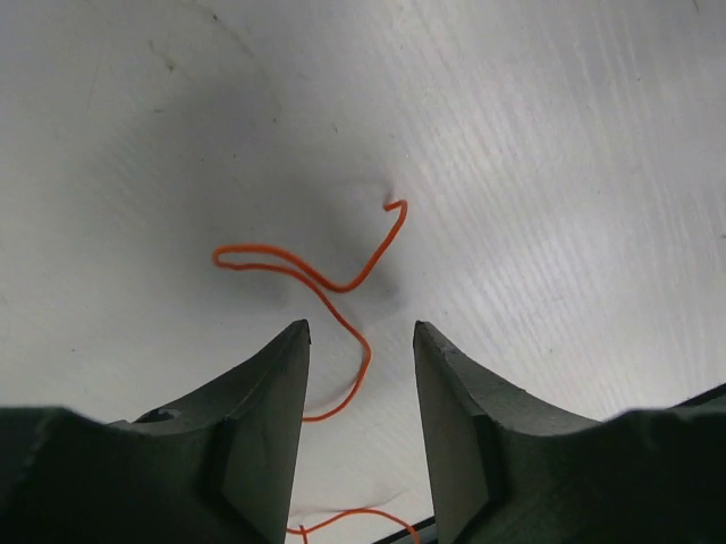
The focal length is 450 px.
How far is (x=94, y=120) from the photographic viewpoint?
11.7 cm

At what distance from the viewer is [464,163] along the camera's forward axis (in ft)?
0.441

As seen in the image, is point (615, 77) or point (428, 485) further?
point (428, 485)

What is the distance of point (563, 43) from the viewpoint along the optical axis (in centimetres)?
11.9

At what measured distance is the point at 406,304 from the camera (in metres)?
0.160

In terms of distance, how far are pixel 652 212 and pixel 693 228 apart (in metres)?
0.019

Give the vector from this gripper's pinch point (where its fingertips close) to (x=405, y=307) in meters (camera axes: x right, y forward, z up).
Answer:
(0.016, 0.011, 0.007)

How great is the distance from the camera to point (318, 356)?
0.169m

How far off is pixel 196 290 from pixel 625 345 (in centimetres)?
16.9

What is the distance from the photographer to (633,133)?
0.442ft

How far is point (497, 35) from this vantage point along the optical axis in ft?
0.382

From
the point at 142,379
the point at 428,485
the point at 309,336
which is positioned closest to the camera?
the point at 309,336

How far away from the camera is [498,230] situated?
14.8 centimetres

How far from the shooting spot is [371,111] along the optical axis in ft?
0.406

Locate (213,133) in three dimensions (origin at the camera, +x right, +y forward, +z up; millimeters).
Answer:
(-42, 122, 40)

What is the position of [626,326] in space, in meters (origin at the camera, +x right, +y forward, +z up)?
(0.105, 0.177, -0.019)

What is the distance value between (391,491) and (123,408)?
0.130 meters

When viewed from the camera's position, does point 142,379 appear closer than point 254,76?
No

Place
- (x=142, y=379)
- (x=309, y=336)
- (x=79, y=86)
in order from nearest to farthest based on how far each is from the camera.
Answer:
(x=79, y=86), (x=309, y=336), (x=142, y=379)

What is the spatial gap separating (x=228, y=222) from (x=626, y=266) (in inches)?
5.52

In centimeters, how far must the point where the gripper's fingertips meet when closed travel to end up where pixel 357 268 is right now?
2.1

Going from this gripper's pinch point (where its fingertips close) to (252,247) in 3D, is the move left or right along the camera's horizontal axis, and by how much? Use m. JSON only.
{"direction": "left", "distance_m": 0.035}

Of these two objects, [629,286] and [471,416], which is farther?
[629,286]

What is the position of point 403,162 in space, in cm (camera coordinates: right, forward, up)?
(1.1, 13.2, 3.5)

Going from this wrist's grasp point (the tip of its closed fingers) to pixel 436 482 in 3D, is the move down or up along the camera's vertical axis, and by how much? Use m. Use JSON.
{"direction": "down", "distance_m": 0.031}

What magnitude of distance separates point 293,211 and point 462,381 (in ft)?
0.245

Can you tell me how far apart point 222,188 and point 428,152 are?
6.2 centimetres
